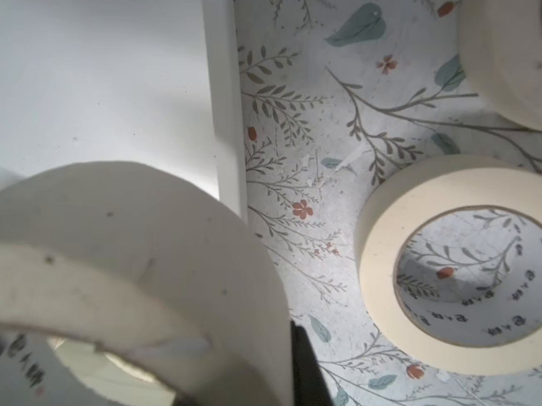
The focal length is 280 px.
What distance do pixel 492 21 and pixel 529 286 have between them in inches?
5.45

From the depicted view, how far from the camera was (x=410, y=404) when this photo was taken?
23.5 centimetres

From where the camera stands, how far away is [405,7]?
0.515 feet

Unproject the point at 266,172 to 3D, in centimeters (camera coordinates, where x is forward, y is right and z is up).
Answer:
(20.2, -0.4, 2.1)

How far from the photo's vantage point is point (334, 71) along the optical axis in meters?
0.174

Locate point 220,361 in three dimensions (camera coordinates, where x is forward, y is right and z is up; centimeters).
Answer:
(5.6, -1.0, -2.9)

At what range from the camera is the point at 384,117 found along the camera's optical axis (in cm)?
17.7

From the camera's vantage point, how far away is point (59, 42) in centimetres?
20.0

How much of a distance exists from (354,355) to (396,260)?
105mm

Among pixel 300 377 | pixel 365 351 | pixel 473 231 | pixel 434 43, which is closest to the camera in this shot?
pixel 300 377

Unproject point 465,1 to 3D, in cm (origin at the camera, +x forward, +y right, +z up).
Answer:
(14.3, 9.9, 9.7)

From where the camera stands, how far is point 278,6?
0.551 feet

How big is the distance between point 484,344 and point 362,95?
15.1cm

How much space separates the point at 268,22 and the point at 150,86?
0.311 ft

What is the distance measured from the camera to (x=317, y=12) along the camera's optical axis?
0.165m

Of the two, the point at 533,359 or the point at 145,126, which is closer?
the point at 533,359

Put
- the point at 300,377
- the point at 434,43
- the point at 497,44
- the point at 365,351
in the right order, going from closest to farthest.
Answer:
the point at 300,377, the point at 497,44, the point at 434,43, the point at 365,351

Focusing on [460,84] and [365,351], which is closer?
[460,84]

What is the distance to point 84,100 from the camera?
0.211m

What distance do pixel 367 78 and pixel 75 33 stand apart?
213 millimetres

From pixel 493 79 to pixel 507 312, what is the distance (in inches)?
4.97

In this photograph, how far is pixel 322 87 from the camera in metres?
0.178

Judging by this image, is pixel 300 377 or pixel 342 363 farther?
pixel 342 363
